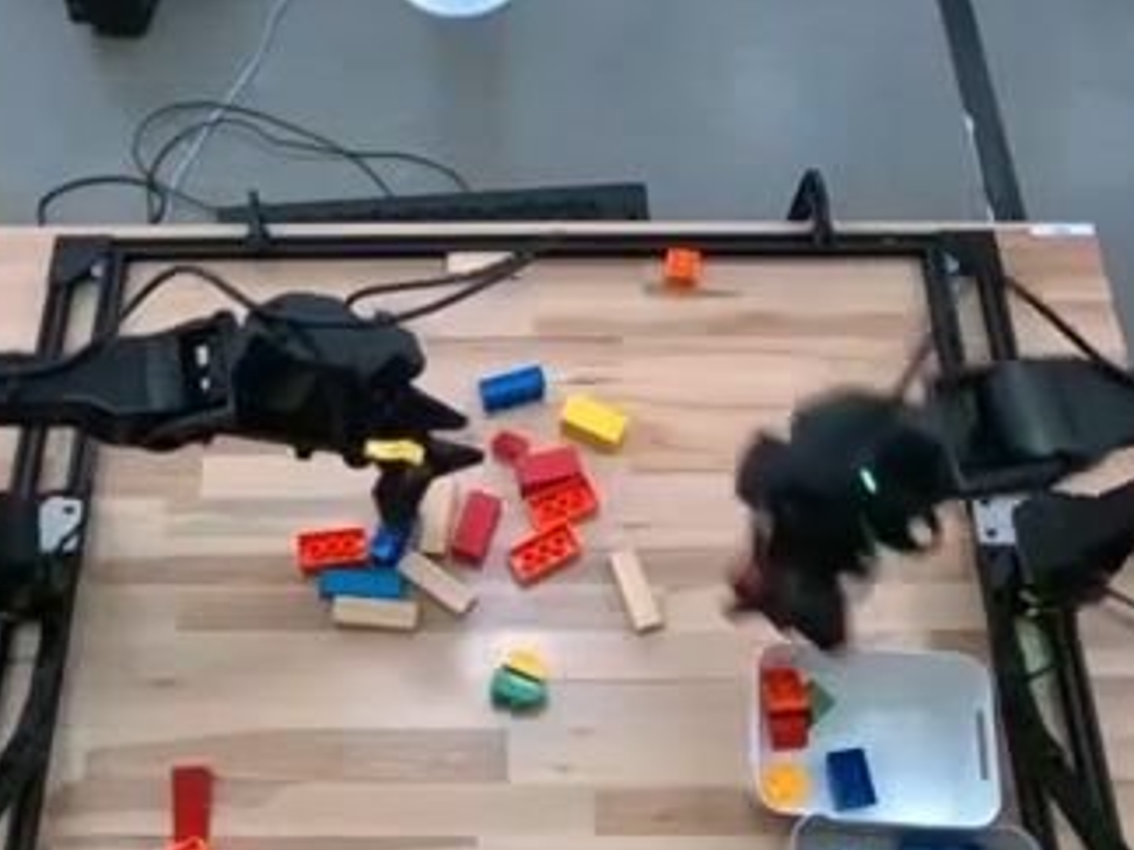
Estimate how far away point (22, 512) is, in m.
0.92
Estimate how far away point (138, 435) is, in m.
0.75
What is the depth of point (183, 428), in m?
0.74
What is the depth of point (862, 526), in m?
0.73
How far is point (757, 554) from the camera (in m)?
0.82
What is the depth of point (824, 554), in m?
0.74
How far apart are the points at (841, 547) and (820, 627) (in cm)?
6.7
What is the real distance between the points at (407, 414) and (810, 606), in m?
0.36
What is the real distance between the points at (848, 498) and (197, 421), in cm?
42.9
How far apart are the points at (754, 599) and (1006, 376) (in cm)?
22.9
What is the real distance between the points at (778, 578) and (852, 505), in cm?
6.9
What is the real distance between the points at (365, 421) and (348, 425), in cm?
1.4
